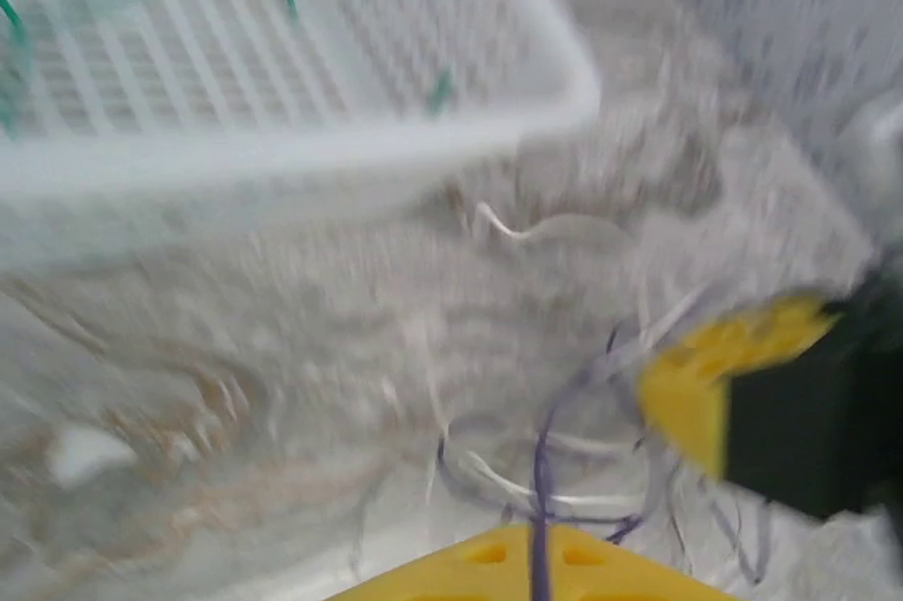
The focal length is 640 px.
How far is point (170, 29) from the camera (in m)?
0.279
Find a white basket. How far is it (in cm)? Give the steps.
Pixel: (187, 111)
Endpoints: (20, 102), (597, 102)
Span in pixels = 597 - 20 = 577 px
Actual span ≈ 21.5 cm
Depth = focal length · actual span / span in pixels = 640 · 21.5 / 577 = 23.8 cm
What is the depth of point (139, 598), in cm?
18.7
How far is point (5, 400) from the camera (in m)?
0.193
